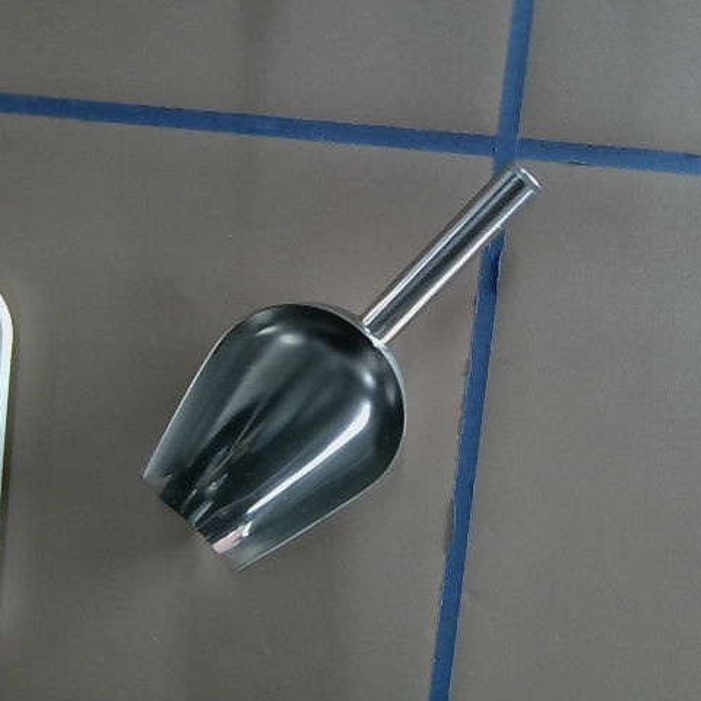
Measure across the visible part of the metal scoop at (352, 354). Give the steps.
Actual span ≈ 23.6 cm
Opposite edges: (187, 520), (532, 175)
Span in pixels = √((532 - 187)² + (520 - 175)²) = 488 px
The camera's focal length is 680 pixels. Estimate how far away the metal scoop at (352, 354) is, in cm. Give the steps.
Distance = focal length × actual span / span in pixels = 680 × 23.6 / 488 = 32.9 cm
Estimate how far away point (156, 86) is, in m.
0.343
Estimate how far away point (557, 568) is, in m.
0.347
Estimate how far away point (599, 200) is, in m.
0.331
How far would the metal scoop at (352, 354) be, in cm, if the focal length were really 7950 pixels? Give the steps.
Distance = focal length × actual span / span in pixels = 7950 × 23.6 / 488 = 384.5 cm
